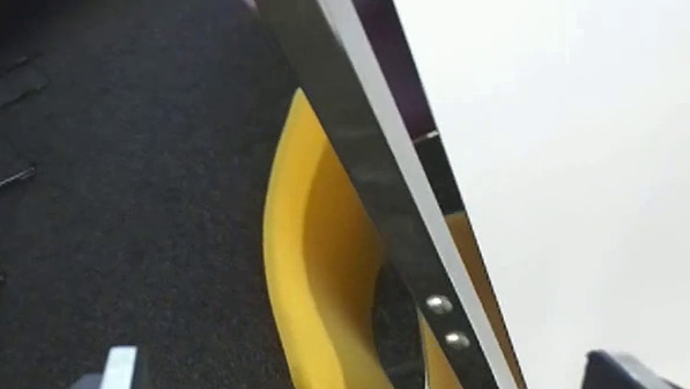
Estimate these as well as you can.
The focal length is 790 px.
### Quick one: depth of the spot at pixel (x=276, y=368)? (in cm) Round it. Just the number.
171

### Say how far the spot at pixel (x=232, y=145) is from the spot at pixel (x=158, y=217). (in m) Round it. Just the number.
0.29

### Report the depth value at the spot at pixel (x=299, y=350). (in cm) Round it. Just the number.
79

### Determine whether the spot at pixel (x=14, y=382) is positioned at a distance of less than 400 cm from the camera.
yes

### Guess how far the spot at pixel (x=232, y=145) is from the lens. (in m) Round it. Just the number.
2.23

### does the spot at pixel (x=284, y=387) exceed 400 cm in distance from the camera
no

